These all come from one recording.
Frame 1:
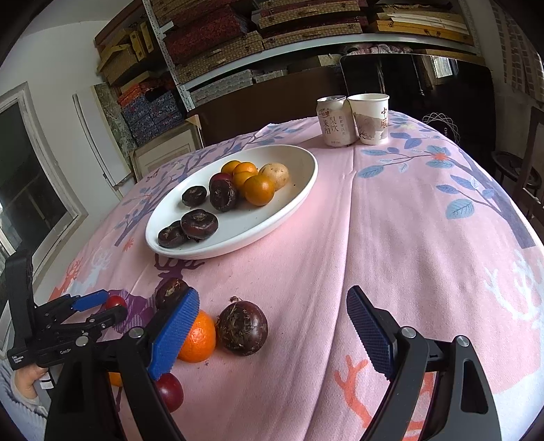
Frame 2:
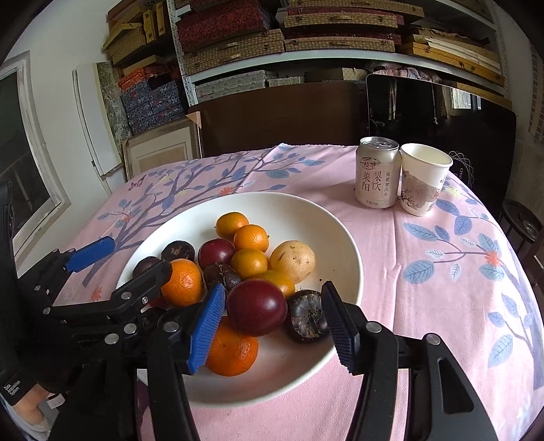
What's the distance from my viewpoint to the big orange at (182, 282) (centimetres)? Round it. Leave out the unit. 17
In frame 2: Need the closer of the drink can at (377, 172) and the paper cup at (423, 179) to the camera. paper cup
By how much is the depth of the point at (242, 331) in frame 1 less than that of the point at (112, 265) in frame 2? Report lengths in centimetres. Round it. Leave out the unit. 14
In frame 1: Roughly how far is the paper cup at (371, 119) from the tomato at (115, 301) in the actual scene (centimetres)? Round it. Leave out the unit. 44
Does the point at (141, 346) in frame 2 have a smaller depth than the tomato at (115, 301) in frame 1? Yes.
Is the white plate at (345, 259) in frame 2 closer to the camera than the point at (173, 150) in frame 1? Yes.
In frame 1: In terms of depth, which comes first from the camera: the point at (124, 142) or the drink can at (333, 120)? drink can at (333, 120)
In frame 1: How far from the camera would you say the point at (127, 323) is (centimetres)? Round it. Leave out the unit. 19
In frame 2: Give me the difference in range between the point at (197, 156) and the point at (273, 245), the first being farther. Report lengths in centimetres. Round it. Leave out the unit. 85
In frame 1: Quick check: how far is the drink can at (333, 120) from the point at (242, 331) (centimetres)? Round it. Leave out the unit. 34
